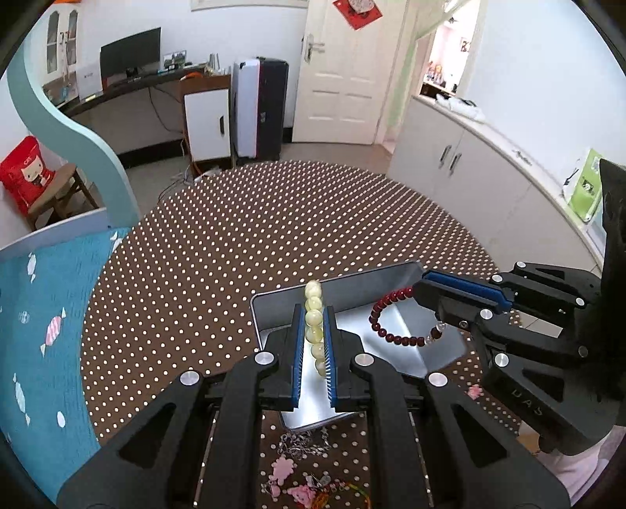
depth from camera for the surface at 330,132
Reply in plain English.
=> Along the camera's viewing axis, the surface at 330,132 is 205.3 centimetres out.
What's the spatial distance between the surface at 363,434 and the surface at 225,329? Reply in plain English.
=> The real-world distance between the surface at 363,434 and the surface at 225,329 is approximately 15.5 centimetres.
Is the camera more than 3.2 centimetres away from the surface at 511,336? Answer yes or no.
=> Yes.
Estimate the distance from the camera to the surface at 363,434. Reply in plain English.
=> The surface at 363,434 lies at roughly 15.6 centimetres from the camera.
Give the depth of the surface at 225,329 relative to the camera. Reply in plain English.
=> The surface at 225,329 has a depth from the camera of 20.5 centimetres.
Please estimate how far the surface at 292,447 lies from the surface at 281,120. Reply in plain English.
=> Straight-line distance, the surface at 292,447 to the surface at 281,120: 173.9 centimetres.
